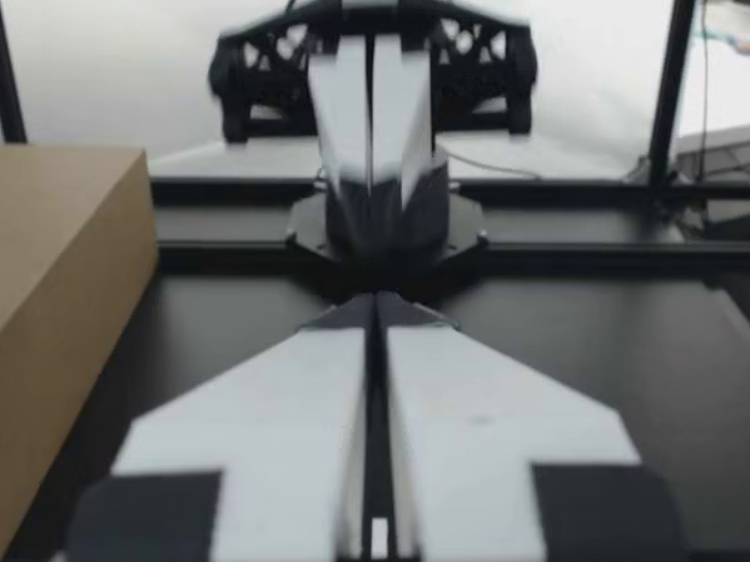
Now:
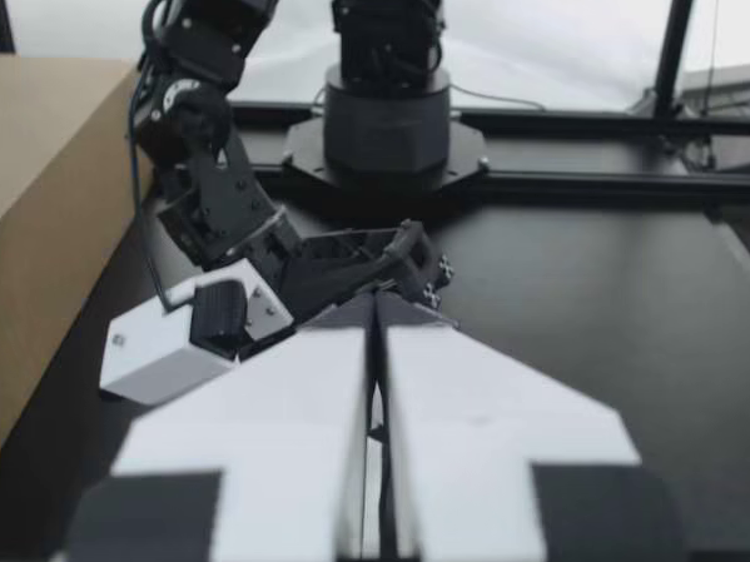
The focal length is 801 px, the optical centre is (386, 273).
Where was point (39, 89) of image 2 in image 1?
[49, 179]
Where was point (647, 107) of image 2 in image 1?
[643, 174]
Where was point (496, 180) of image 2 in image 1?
[496, 253]
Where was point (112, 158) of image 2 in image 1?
[119, 243]
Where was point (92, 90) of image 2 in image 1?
[99, 179]
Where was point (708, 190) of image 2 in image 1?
[704, 257]
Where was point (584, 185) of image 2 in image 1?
[582, 255]
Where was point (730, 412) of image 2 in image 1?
[734, 486]
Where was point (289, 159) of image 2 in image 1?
[293, 237]
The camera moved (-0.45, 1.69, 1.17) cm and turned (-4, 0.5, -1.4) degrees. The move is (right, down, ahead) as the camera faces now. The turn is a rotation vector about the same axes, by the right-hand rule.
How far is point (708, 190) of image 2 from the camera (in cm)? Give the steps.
Match in image 1: (704, 257)
Lens distortion: small
Corrected for the turn = (704, 257) rotated by (4, -0.5, 1.4) degrees = (698, 209)
Disparity in y = 209 - 190 = 19 px
Pixels from centre = 209 - 273 = -64 px
Depth = (focal length · move down - pixels from centre · move ahead) / disparity = (801 · 1.69 - (-64) · 1.17) / 19 = (1353.69 - (-74.88)) / 19 = 1428.57 / 19 = 75.2 cm
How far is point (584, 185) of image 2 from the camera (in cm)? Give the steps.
Match in image 1: (582, 255)
Lens distortion: small
Corrected for the turn = (582, 255) rotated by (4, -0.5, 1.4) degrees = (576, 204)
Disparity in y = 204 - 185 = 19 px
Pixels from centre = 204 - 273 = -69 px
Depth = (focal length · move down - pixels from centre · move ahead) / disparity = (801 · 1.69 - (-69) · 1.17) / 19 = (1353.69 - (-80.73)) / 19 = 1434.42 / 19 = 75.5 cm
